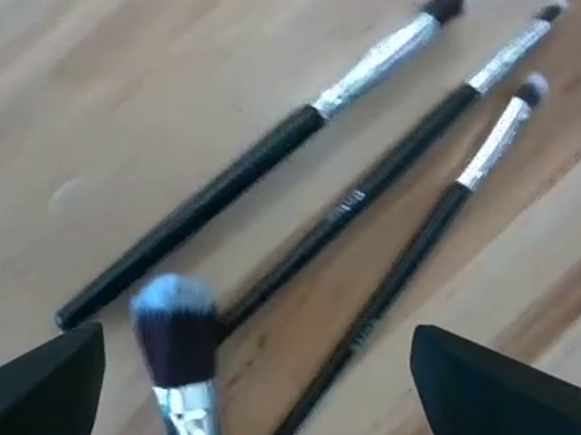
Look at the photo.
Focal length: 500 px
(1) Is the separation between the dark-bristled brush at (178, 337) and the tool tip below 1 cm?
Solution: nope
